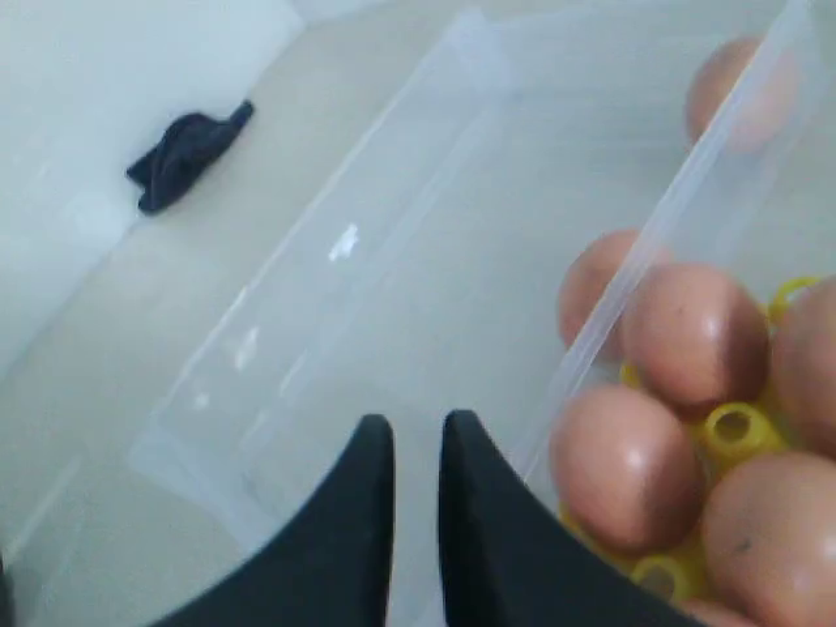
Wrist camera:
Quick check: width of the brown egg at <628, 477> (metres)?
Answer: 0.042
Estimate how far from the lens the brown egg at <628, 477> is. Report lengths in metres.
Answer: 0.180
